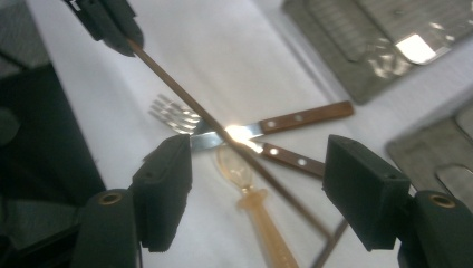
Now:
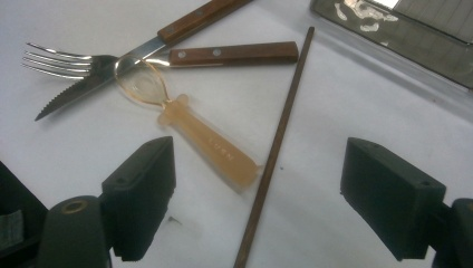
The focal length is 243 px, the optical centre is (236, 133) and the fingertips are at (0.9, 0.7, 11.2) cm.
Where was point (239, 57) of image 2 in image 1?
[316, 173]
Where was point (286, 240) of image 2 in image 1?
out of view
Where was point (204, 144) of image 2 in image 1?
[270, 245]
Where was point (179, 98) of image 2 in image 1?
[260, 192]
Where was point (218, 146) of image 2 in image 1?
[281, 253]
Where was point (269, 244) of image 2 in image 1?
out of view
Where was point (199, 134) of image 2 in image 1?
[268, 233]
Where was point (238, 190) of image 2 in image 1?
out of view
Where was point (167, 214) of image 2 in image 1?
out of view
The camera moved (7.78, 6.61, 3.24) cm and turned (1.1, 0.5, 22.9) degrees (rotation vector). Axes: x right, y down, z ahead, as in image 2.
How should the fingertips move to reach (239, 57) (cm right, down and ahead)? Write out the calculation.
Match in image 1: (316, 173)
Lens distortion: small
Without the rotation = (316, 173) rotated by (-1.1, -0.5, -22.9) degrees = (324, 144)
Parallax in y = 144 - 57 = 87 px
Pixels from centre = 144 - 133 = 11 px
Depth = (focal length * move down - pixels from centre * move ahead) / parallax = (243 * 6.61 - 11 * 3.24) / 87 = (1606.23 - 35.64) / 87 = 1570.59 / 87 = 18.1 cm
Right of the camera = (x - centre x) * depth / focal length = (239 - 236) * 18.1 / 243 = 0.2 cm
Down from the camera = (y - centre y) * depth / focal length = (57 - 133) * 18.1 / 243 = -5.7 cm
Offset = (right, down, depth) - fingertips = (0.2, -5.7, 18.1) - (0.9, 0.7, 11.2) = (-0.7, -6.4, 6.9) cm
Is that point where the fingertips would close? no
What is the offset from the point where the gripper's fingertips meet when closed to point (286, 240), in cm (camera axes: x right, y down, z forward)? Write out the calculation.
Match in image 1: out of view, so can't triangulate
Estimated depth ~ 14.6 cm
Right of the camera = (x - centre x) * depth / focal length = (286 - 236) * 14.6 / 243 = 3.0 cm
Down from the camera = (y - centre y) * depth / focal length = (240 - 133) * 14.6 / 243 = 6.4 cm
Offset = (right, down, depth) - fingertips = (3.0, 6.4, 14.6) - (0.9, 0.7, 11.2) = (2.1, 5.7, 3.4) cm
Is that point where the fingertips would close? no
